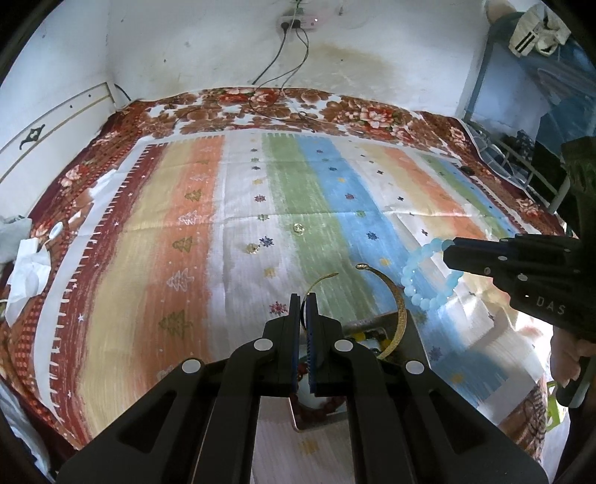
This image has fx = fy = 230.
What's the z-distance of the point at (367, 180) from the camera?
Approximately 55.1 centimeters.
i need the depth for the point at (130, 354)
Estimated at 19.3 centimeters.
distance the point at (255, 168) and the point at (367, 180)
The distance is about 27.8 centimeters.
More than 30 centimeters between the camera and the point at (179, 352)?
No.
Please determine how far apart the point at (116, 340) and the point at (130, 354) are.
Somewhere around 3.2 centimeters.
